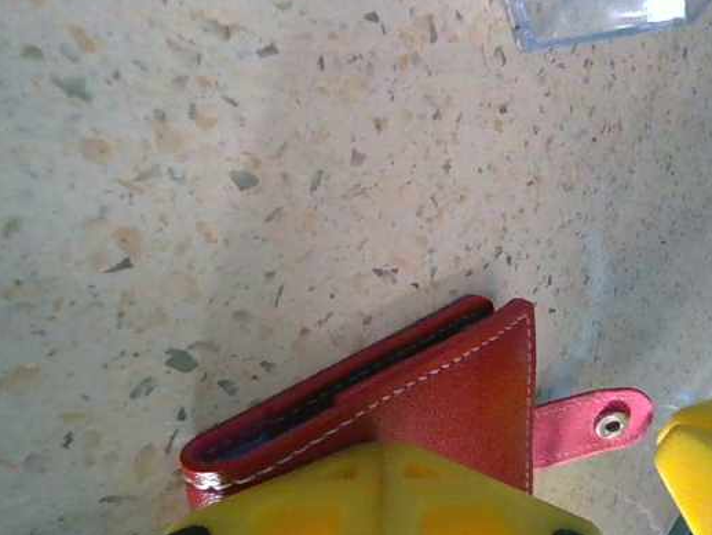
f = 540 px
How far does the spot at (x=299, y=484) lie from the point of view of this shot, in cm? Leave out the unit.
7.4
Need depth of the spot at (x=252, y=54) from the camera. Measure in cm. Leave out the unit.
7.2
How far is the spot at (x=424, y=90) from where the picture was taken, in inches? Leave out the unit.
3.8
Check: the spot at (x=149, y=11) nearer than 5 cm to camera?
Nope
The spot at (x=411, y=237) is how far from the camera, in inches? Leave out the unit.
4.0
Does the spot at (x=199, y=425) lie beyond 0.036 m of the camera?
Yep
